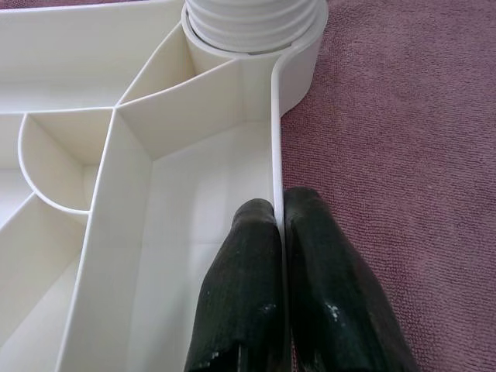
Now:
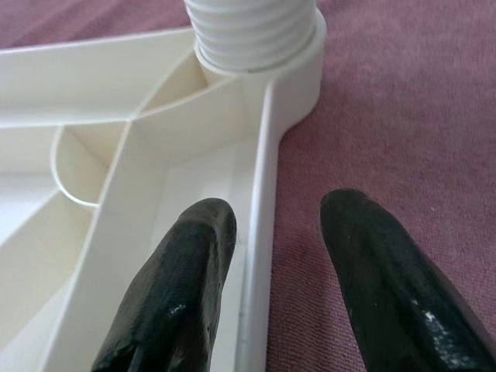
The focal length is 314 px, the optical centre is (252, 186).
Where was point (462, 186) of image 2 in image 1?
[454, 163]
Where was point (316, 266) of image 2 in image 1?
hidden
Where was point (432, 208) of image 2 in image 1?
[429, 186]
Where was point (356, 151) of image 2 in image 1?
[352, 132]
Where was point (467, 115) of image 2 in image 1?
[454, 93]
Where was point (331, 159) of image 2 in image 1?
[329, 141]
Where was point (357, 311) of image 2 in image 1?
on the gripper
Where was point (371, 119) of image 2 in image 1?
[364, 99]
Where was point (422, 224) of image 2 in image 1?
[421, 202]
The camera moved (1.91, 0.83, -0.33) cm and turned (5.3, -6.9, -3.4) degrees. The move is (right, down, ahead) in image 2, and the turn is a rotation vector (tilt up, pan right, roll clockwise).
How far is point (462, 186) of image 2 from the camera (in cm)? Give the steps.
Same point in image 1: (454, 163)
Lens distortion: small
With the camera's turn undone = (454, 163) rotated by (-5.3, 6.9, 3.4) degrees = (512, 206)
Disparity in x = 512 − 462 = 50 px
Pixels from centre = 512 − 252 = 260 px
Depth = (focal length × move right − pixels from centre × move ahead) / disparity = (314 × 1.91 − 260 × (-0.33)) / 50 = (599.74 − (-85.8)) / 50 = 685.54 / 50 = 13.7 cm
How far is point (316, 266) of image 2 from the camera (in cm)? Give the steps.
Same point in image 1: hidden, so can't triangulate
Estimated depth ≈ 12.7 cm
